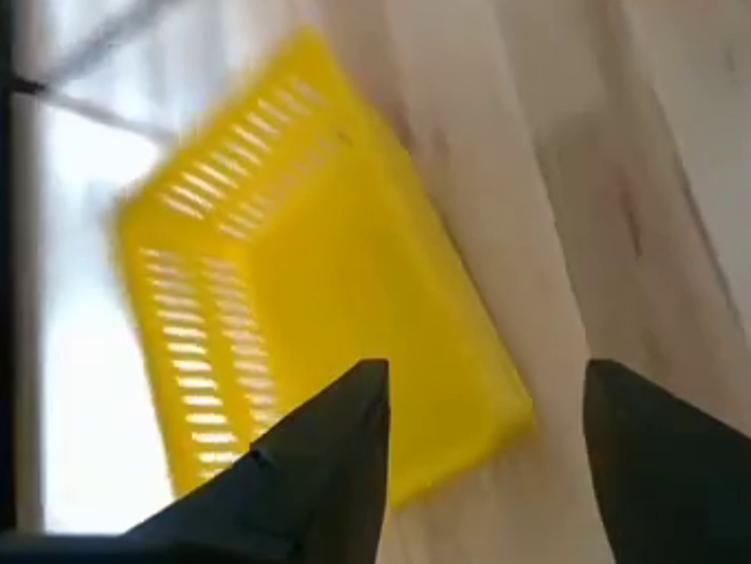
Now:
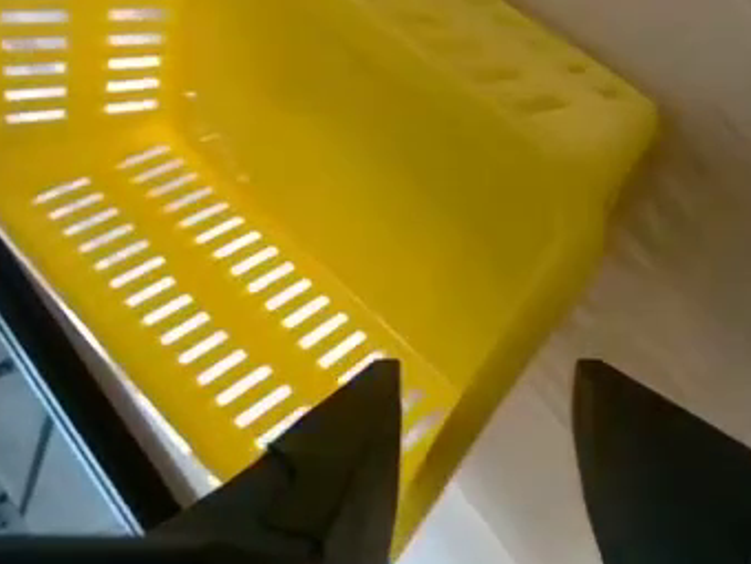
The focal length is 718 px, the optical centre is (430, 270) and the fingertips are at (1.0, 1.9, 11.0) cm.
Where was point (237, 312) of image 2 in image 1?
[230, 391]
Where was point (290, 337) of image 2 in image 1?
[259, 420]
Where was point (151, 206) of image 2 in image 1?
[209, 296]
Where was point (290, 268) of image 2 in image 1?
[270, 384]
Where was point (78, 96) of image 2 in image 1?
[213, 211]
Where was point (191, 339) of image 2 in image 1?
[196, 391]
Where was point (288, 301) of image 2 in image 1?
[258, 403]
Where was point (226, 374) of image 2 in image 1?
[213, 419]
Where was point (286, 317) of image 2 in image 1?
[254, 410]
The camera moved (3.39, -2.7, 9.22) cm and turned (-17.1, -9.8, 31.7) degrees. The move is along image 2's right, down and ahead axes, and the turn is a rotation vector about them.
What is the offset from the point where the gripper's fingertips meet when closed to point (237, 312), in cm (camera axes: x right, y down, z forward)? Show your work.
Match in image 1: (230, 391)
Lens distortion: small
Without the rotation = (230, 391) rotated by (17.1, 9.8, -31.7) degrees = (387, 235)
Shift in x = 387 - 237 = 150 px
Pixels from centre = 387 - 430 = -43 px
Depth = (focal length * move right - pixels from centre * move ahead) / shift = (718 * 3.39 - (-43) * 9.22) / 150 = (2434.02 - (-396.46)) / 150 = 2830.48 / 150 = 18.9 cm
Right of the camera = (x - centre x) * depth / focal length = (237 - 430) * 18.9 / 718 = -5.1 cm
Down from the camera = (y - centre y) * depth / focal length = (312 - 270) * 18.9 / 718 = 1.1 cm
Offset = (right, down, depth) - fingertips = (-5.1, 1.1, 18.9) - (1.0, 1.9, 11.0) = (-6.1, -0.8, 7.9) cm
Is that point where the fingertips would close? no
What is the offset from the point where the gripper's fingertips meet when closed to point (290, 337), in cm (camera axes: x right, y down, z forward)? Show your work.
Match in image 1: (259, 420)
Lens distortion: small
Without the rotation = (259, 420) rotated by (17.1, 9.8, -31.7) degrees = (425, 244)
Shift in x = 425 - 290 = 135 px
Pixels from centre = 425 - 430 = -5 px
Depth = (focal length * move right - pixels from centre * move ahead) / shift = (718 * 3.39 - (-5) * 9.22) / 135 = (2434.02 - (-46.1)) / 135 = 2480.12 / 135 = 18.4 cm
Right of the camera = (x - centre x) * depth / focal length = (290 - 430) * 18.4 / 718 = -3.6 cm
Down from the camera = (y - centre y) * depth / focal length = (337 - 270) * 18.4 / 718 = 1.7 cm
Offset = (right, down, depth) - fingertips = (-3.6, 1.7, 18.4) - (1.0, 1.9, 11.0) = (-4.6, -0.2, 7.4) cm
Is that point where the fingertips would close? no
